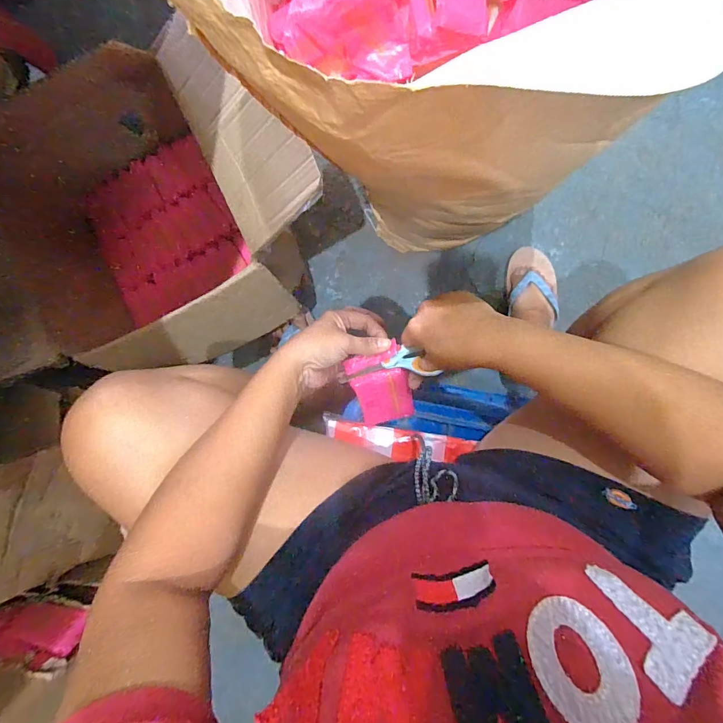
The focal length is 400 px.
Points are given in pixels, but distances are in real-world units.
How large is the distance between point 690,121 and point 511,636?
0.935 metres

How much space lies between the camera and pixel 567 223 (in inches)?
28.51

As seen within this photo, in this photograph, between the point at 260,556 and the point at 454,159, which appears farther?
the point at 260,556

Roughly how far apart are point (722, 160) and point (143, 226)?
43.09 inches

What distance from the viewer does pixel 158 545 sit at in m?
0.319

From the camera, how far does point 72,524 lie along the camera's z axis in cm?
66.2

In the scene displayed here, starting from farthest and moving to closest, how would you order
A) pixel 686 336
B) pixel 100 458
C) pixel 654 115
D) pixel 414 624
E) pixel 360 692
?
pixel 654 115, pixel 100 458, pixel 686 336, pixel 414 624, pixel 360 692

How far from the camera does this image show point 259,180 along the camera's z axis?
1.668ft

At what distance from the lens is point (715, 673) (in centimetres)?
18.7

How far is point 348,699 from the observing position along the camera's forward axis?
0.220 m

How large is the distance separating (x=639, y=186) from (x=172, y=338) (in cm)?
86.1

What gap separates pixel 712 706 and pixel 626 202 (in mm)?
776

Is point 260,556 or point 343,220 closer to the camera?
point 260,556

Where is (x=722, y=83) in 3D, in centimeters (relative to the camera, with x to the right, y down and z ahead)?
(67.8, -52.4, 68.5)

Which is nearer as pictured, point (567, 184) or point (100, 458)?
point (100, 458)

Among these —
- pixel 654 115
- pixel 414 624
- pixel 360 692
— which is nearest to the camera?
pixel 360 692

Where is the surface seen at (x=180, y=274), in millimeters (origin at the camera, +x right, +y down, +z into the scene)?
(-349, -174, 773)

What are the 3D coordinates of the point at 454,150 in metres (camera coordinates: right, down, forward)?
(0.061, -0.139, 0.248)

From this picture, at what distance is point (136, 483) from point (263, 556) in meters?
0.135

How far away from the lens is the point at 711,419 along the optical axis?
0.266 metres

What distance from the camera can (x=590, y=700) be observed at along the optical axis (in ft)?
0.645

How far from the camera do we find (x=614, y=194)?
705 millimetres

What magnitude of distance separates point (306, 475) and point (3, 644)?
1.815ft
